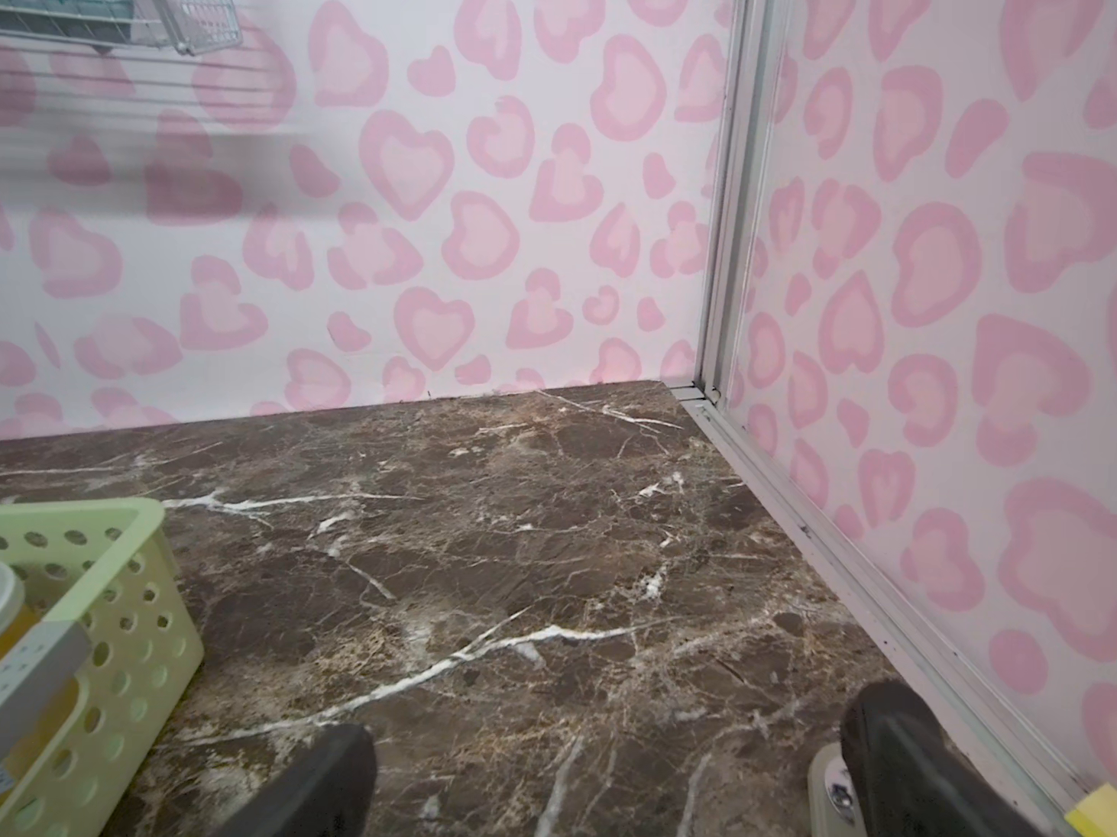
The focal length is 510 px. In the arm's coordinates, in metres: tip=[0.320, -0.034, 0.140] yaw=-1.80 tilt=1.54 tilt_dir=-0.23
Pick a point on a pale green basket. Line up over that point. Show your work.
Pale green basket: at (124, 701)
Where the gripper would land: below the image
Error right in the image ≈ -0.193 m
Error up in the image ≈ 0.073 m
Image right, in the arm's axes = (cos(yaw), sin(yaw)) = (cos(-1.80), sin(-1.80)) = (-0.227, -0.974)
Image up, in the arm's axes = (-sin(yaw), cos(yaw)) = (0.974, -0.227)
Move = error right · image right + error up · image up = -0.193 · (-0.227, -0.974) + 0.073 · (0.974, -0.227) = (0.115, 0.171) m
Target = tip + move = (0.320, -0.034) + (0.115, 0.171) = (0.435, 0.137) m
Length of the move = √(0.115² + 0.171²) = 0.206 m
Lined up before moving (within 0.02 m)? 0.206 ≥ 0.02, so no
